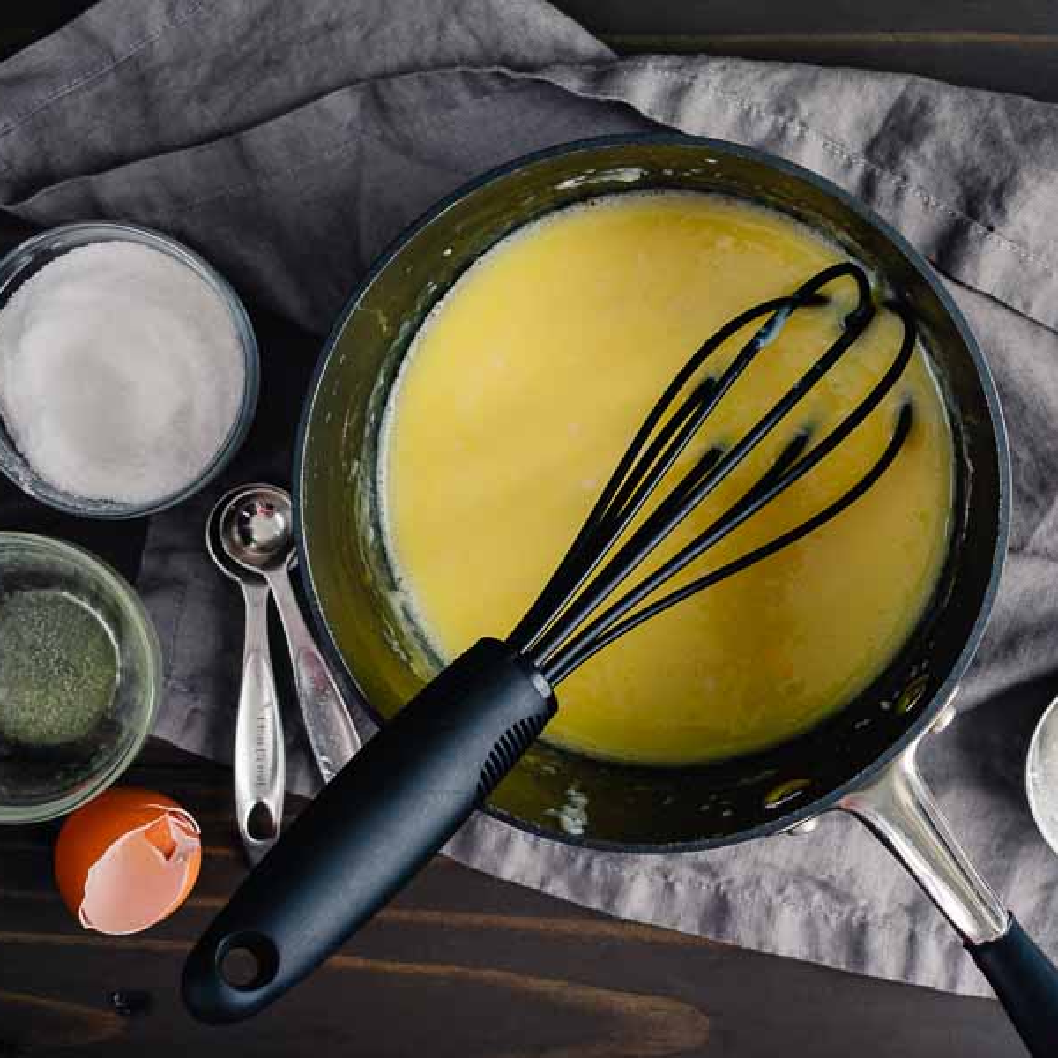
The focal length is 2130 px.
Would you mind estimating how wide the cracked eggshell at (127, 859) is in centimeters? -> 4.4 centimetres
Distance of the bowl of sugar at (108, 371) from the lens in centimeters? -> 62.3 centimetres
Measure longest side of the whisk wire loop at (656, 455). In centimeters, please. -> 12.8 centimetres
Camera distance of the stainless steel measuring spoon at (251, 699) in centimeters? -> 62.3 centimetres
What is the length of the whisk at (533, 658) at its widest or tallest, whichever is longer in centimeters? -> 22.9 centimetres
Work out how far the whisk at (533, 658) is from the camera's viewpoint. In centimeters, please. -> 51.6 centimetres
